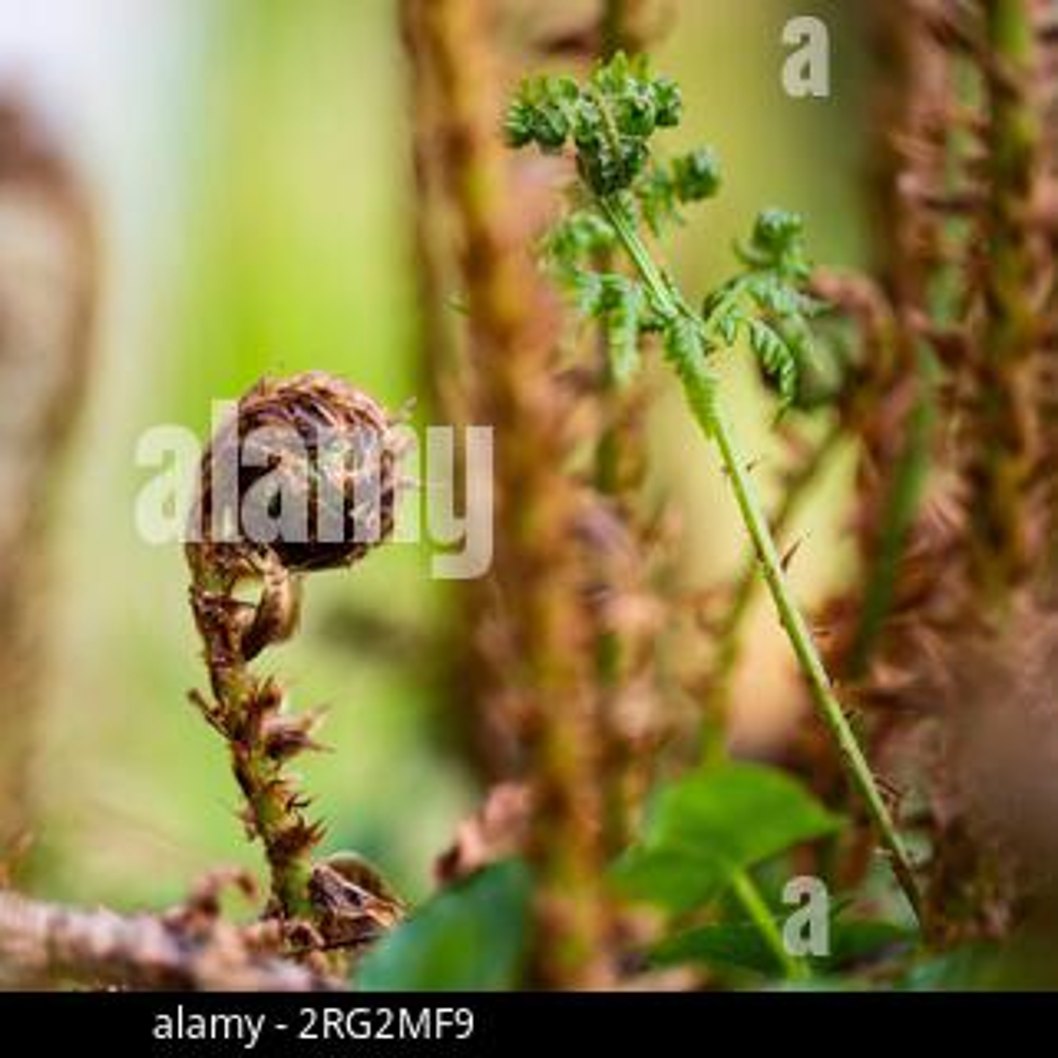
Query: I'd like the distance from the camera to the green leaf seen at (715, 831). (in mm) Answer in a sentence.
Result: The estimated depth of the green leaf seen at (715, 831) from the camera is 462 millimetres.
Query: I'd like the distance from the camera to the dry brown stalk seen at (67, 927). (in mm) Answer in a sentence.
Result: The estimated depth of the dry brown stalk seen at (67, 927) from the camera is 459 millimetres.
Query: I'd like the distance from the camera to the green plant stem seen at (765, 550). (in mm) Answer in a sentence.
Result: The estimated depth of the green plant stem seen at (765, 550) from the camera is 455 millimetres.
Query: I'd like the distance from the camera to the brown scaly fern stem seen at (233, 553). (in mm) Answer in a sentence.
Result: The estimated depth of the brown scaly fern stem seen at (233, 553) from the camera is 478 millimetres.
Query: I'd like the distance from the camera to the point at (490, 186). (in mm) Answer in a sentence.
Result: The estimated depth of the point at (490, 186) from the camera is 404 millimetres.
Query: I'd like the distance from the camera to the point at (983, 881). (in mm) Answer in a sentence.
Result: The estimated depth of the point at (983, 881) from the camera is 467 millimetres.
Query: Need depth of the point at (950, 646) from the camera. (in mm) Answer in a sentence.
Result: The depth of the point at (950, 646) is 504 millimetres.
